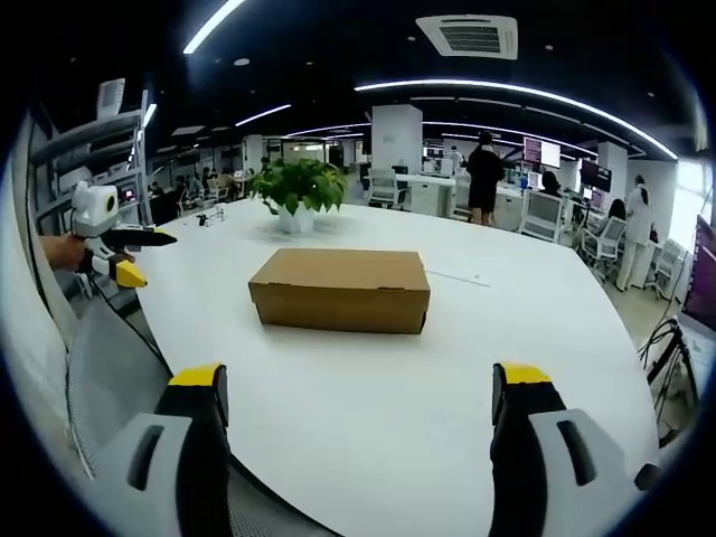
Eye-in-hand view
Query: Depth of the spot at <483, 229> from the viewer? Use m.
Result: The depth is 0.958 m.
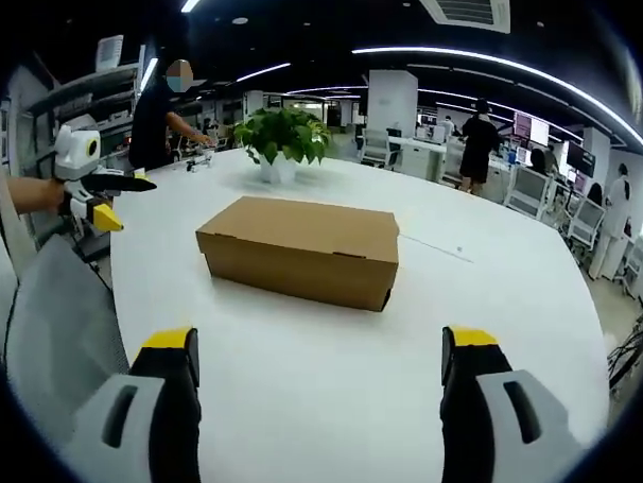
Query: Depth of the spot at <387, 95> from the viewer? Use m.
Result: The depth is 4.565 m.
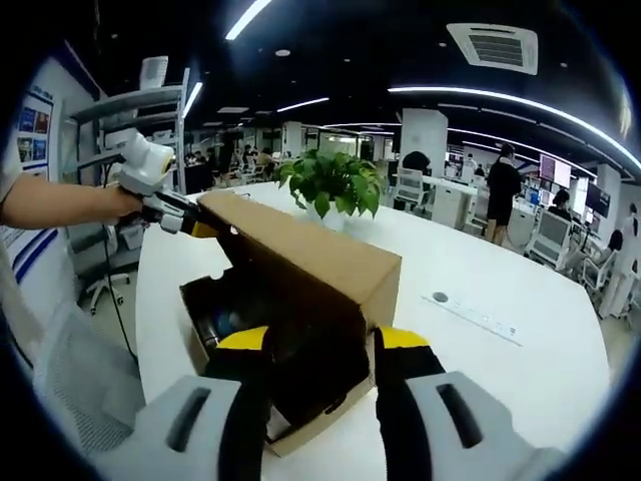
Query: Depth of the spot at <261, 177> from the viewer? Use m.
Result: The depth is 5.654 m.
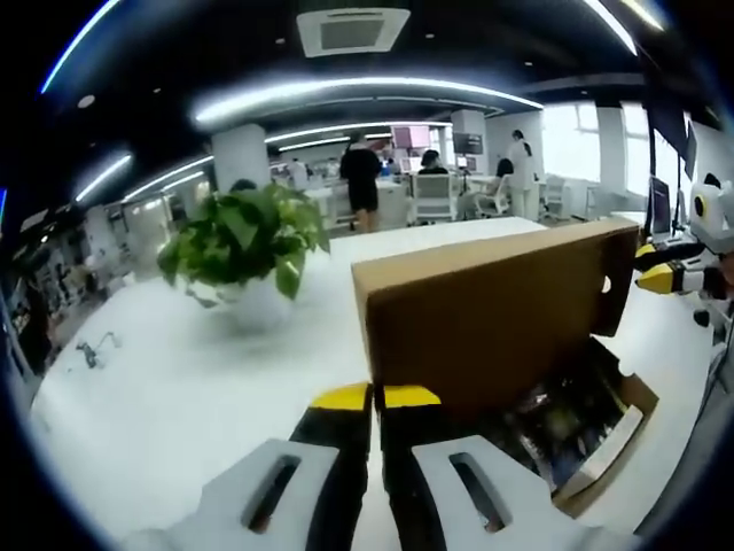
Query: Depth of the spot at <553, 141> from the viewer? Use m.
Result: The depth is 3.670 m.
